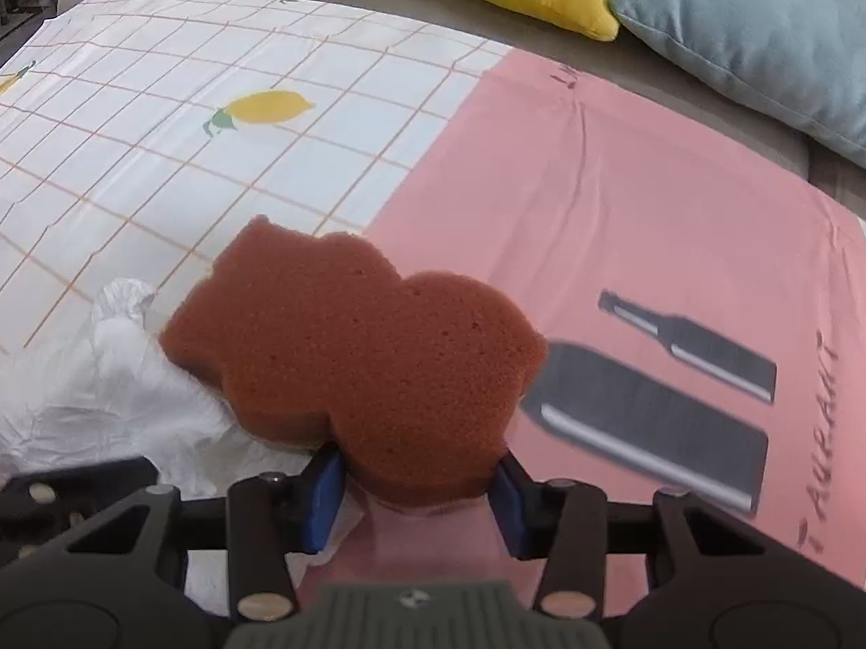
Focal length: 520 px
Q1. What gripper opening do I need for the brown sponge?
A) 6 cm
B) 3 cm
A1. A

